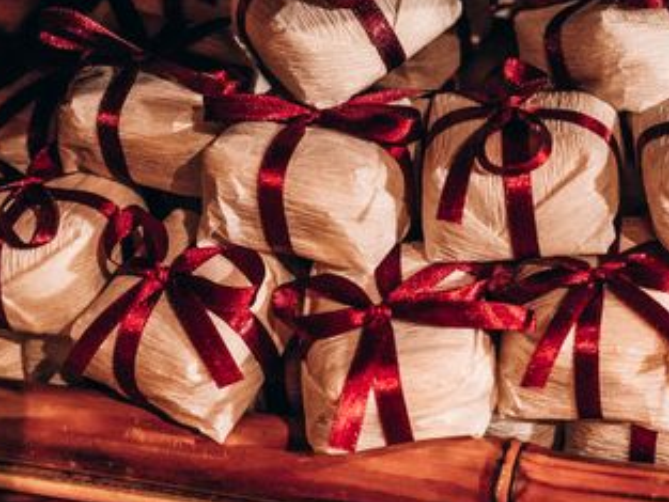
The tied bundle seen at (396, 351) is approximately 44 millimeters in width.
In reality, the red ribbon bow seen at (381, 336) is 49 millimeters wide.
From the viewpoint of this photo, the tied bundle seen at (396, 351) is 438 millimeters away.
